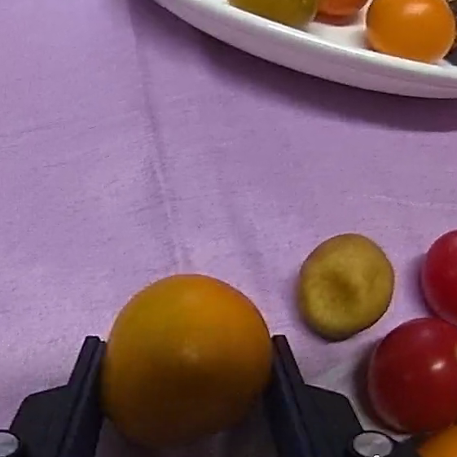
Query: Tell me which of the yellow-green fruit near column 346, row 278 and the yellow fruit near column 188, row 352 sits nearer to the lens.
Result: The yellow fruit
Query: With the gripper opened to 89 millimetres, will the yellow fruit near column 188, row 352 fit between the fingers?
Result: Yep
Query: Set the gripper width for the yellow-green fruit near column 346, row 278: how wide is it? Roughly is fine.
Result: 26 millimetres
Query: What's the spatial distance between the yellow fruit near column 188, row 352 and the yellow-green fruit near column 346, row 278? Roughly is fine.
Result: 47 millimetres
